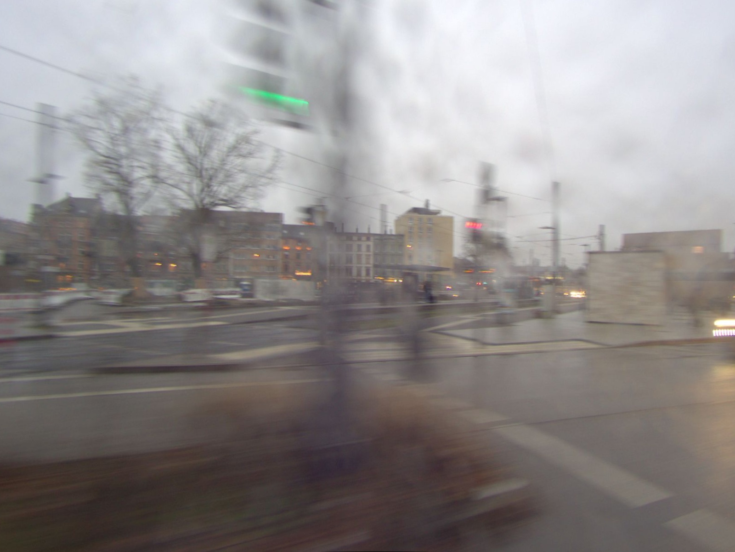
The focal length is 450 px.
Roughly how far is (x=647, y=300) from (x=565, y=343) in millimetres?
8395

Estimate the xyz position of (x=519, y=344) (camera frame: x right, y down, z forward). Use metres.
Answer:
(3.96, 1.71, 11.67)

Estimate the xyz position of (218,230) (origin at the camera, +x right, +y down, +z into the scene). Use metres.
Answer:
(-17.42, -5.07, 53.43)

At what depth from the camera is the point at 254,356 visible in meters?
9.60

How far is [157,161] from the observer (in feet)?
52.8

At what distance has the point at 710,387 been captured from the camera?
20.7 ft

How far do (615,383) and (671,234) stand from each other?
39182mm

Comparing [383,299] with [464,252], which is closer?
[383,299]

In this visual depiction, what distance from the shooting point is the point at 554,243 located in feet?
81.9

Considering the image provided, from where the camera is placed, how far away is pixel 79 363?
8712 mm

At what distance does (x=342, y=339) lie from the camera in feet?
9.78

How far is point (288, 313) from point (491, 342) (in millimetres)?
11643

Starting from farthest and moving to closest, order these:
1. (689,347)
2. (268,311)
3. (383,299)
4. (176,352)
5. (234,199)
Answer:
1. (234,199)
2. (268,311)
3. (689,347)
4. (176,352)
5. (383,299)

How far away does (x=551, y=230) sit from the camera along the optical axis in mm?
24996

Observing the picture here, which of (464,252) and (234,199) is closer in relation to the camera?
(464,252)

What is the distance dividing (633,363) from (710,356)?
868 centimetres

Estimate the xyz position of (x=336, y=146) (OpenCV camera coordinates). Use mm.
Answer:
(-196, -796, 2914)

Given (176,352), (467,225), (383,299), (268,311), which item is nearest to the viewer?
(383,299)

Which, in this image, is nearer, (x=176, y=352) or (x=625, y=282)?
(x=176, y=352)

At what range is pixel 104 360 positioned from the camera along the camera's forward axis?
9.24m

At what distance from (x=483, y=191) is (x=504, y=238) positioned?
5.97 meters

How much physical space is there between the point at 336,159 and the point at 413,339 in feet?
5.25

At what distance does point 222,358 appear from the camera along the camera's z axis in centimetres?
881
